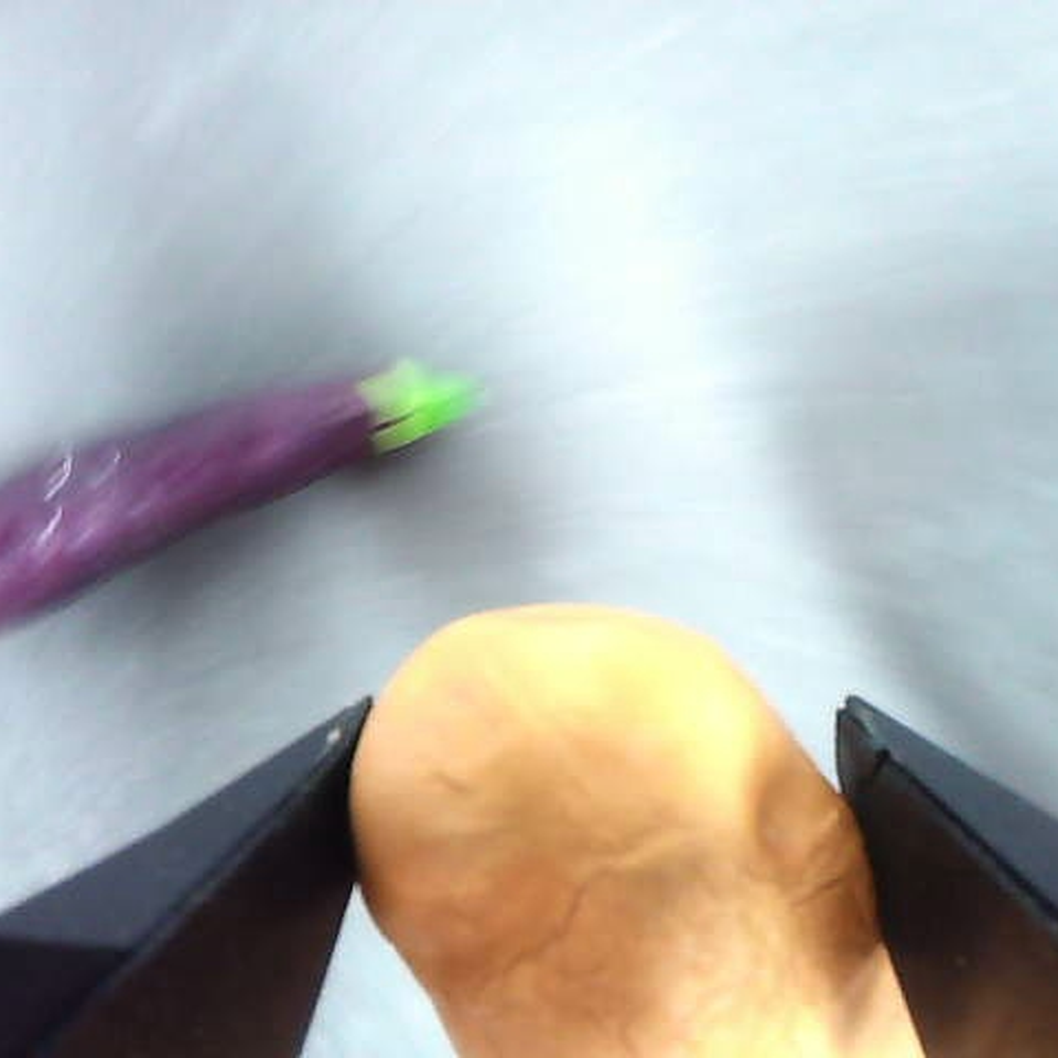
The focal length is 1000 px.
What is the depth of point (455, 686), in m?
0.113
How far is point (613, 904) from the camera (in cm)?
10.2
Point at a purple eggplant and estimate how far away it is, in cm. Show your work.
Position in the image: (89, 512)
Edge pixels: (157, 428), (201, 524)
Size in pixels = sqrt((201 - 157)^2 + (524 - 428)^2) = 106 px
True size ≈ 3.1 cm
Depth = focal length * true size / size in pixels = 1000 * 3.1 / 106 = 29.2 cm
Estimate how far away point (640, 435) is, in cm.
36.8
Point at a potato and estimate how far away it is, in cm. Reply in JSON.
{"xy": [613, 865], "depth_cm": 10.3}
